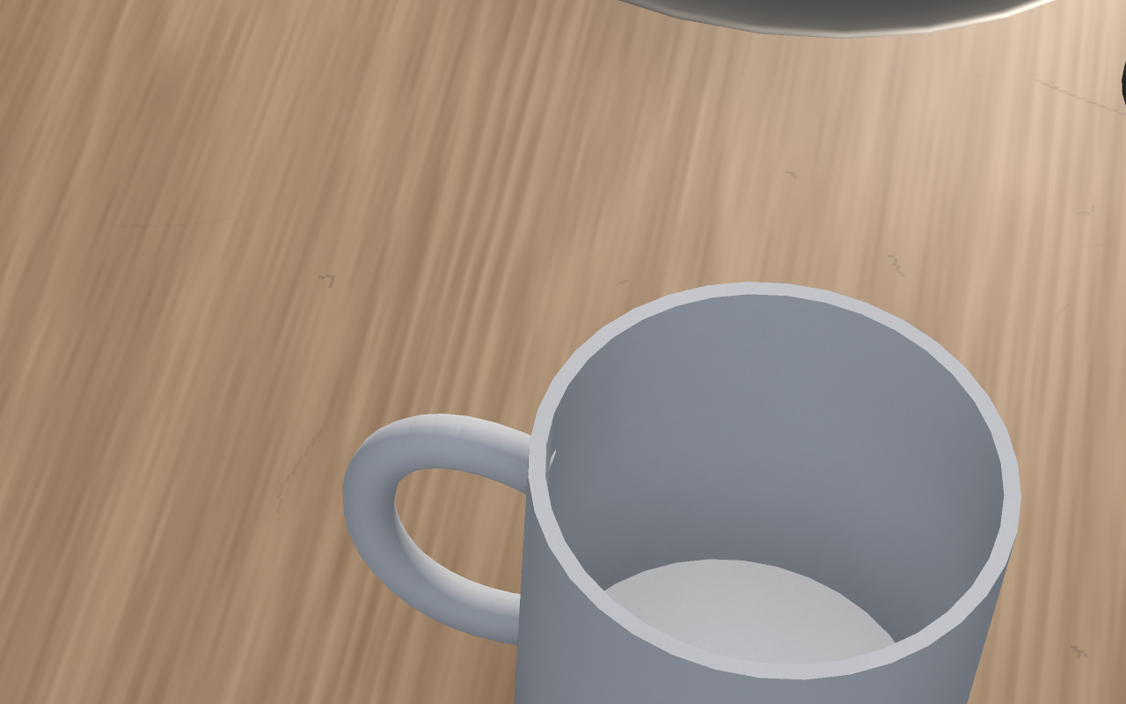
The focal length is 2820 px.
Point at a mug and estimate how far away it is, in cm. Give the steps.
Position in the image: (727, 509)
Edge pixels: (343, 492), (1020, 492)
Size in the image = 1020 - 343 = 677 px
Real size: about 12.6 cm
Depth = focal length * real size / size in the image = 2820 * 12.6 / 677 = 52.5 cm
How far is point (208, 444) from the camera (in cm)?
59.9
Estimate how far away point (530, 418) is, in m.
0.608
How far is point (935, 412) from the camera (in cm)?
51.7
